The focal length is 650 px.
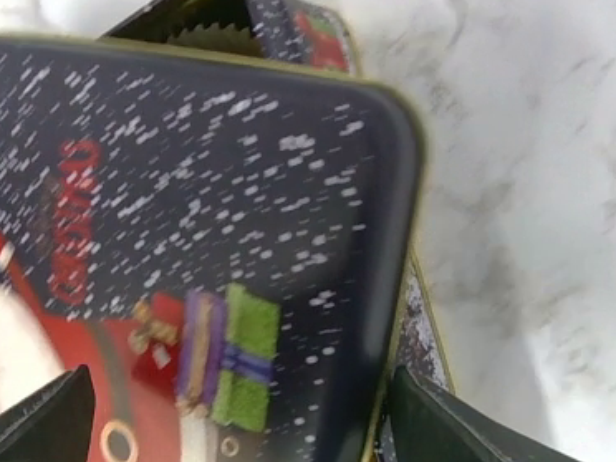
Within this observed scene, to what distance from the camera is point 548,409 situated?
18.0 centimetres

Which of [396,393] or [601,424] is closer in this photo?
[396,393]

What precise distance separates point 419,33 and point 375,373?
0.338ft

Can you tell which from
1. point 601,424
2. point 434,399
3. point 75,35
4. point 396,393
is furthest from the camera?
point 75,35

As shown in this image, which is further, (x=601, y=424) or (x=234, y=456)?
(x=601, y=424)

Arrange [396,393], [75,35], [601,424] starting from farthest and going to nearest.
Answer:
1. [75,35]
2. [601,424]
3. [396,393]

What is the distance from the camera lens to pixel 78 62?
0.495ft

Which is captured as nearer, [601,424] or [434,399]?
[434,399]

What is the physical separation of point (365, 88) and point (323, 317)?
4.4cm

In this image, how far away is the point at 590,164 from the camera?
0.564 feet

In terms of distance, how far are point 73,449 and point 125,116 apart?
2.87 inches

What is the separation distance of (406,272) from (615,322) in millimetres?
75

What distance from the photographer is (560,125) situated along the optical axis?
0.17 meters

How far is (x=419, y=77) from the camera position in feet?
0.62

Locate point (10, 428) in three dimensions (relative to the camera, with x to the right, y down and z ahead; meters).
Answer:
(-0.049, 0.032, 0.100)

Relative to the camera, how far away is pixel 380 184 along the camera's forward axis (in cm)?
12.2

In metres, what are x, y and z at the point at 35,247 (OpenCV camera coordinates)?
(-0.070, 0.004, 0.161)

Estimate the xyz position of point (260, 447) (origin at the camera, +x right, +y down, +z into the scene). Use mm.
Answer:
(-10, 46, 134)

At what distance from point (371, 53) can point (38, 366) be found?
0.13m

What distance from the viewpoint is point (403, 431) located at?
5.38 inches

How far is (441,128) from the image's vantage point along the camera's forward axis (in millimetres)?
188

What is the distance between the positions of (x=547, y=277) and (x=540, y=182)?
25 millimetres

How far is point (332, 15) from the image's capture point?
18.5 centimetres
